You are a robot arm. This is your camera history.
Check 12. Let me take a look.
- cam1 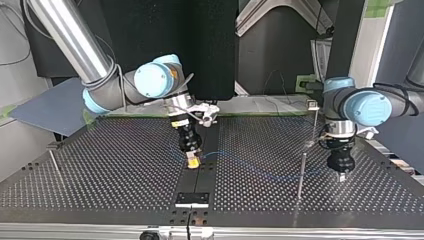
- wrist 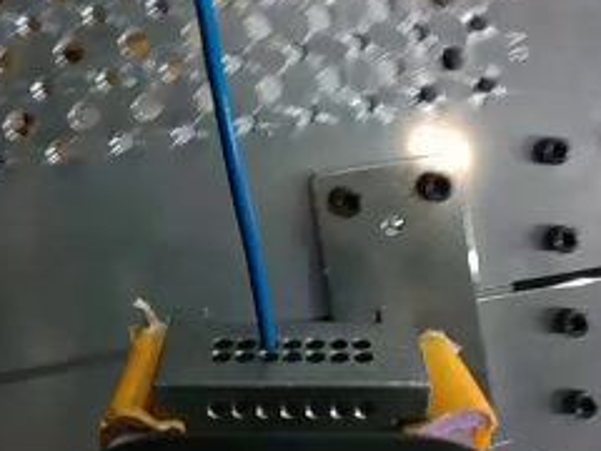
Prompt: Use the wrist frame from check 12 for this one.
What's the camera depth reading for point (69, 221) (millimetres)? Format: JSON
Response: {"result_mm": 240}

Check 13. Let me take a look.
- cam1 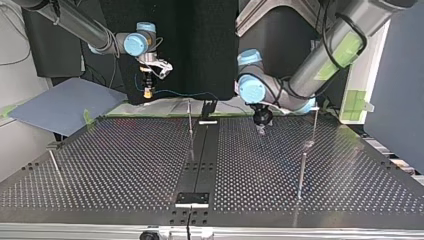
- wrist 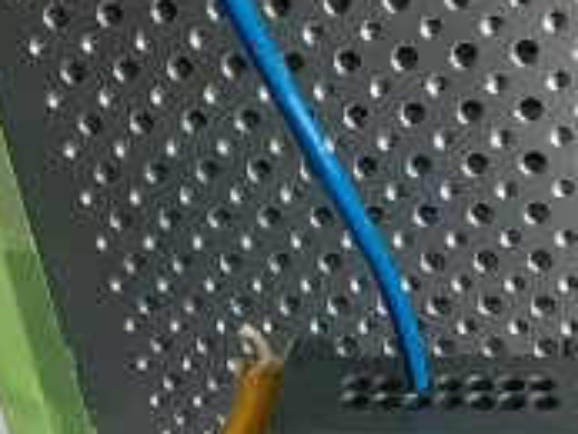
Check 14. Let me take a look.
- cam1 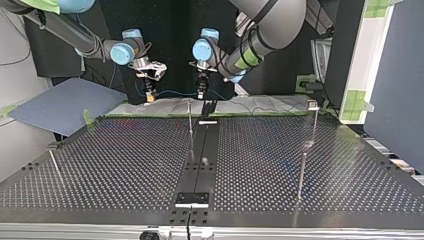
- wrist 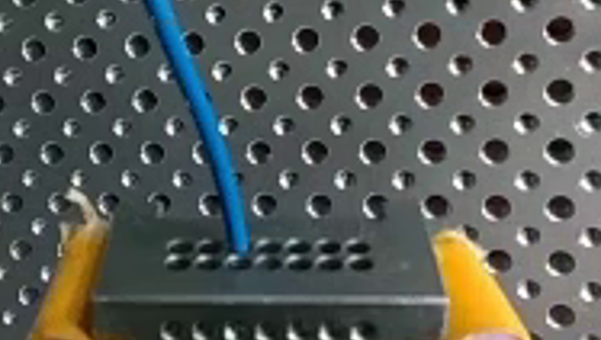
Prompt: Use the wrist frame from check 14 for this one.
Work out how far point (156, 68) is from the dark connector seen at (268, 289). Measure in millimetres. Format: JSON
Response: {"result_mm": 235}

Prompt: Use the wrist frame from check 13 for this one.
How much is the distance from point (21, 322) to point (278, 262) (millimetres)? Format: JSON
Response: {"result_mm": 124}

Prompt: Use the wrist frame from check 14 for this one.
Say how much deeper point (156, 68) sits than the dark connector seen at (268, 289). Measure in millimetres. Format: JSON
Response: {"result_mm": 225}

